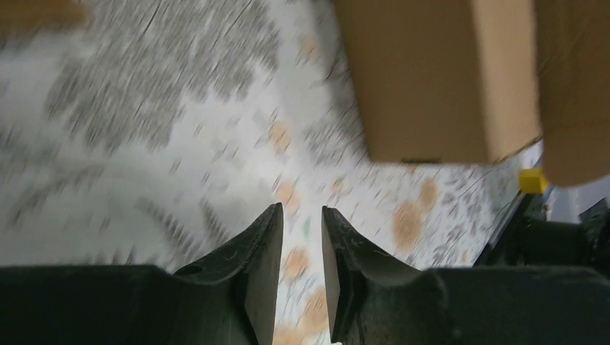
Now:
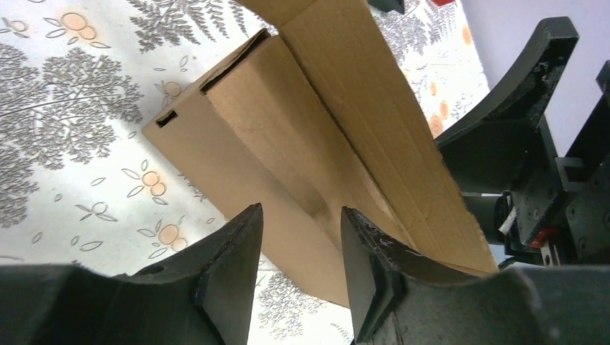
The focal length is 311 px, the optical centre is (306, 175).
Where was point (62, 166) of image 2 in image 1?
[206, 98]
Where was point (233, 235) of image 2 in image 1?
on the gripper
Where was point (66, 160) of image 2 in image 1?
[210, 93]
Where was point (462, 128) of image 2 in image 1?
moved
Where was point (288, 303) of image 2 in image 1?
hidden
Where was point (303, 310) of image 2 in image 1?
hidden
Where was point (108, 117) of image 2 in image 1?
[250, 59]
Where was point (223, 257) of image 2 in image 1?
on the gripper
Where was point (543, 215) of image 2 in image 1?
moved
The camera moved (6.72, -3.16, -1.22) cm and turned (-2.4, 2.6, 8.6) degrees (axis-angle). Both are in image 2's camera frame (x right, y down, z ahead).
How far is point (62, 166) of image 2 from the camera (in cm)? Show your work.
Same point in image 1: (206, 98)
Lens distortion: small
With the camera's turn undone = (206, 98) rotated by (2.4, -2.6, -8.6) degrees = (177, 100)
Disparity in x = 177 − 62 = 115 px
Pixels from centre = 177 − 306 = -129 px
Depth = (focal length × move right − pixels from centre × move ahead) ÷ disparity = (311 × 6.72 − (-129) × (-1.22)) ÷ 115 = (2089.92 − 157.38) ÷ 115 = 1932.54 ÷ 115 = 16.8 cm
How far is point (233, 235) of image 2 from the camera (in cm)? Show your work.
Same point in image 1: it moves with the camera, so can't triangulate
Depth ≈ 10.2 cm
